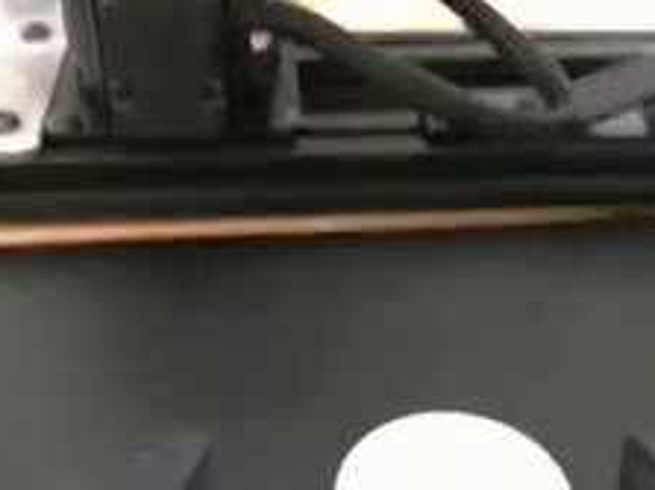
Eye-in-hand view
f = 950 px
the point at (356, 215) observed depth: 25.3 cm
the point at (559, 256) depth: 24.6 cm
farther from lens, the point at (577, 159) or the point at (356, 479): The point at (577, 159)
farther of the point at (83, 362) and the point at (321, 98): The point at (321, 98)
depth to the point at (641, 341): 22.1 cm
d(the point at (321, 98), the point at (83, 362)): 10.8 cm
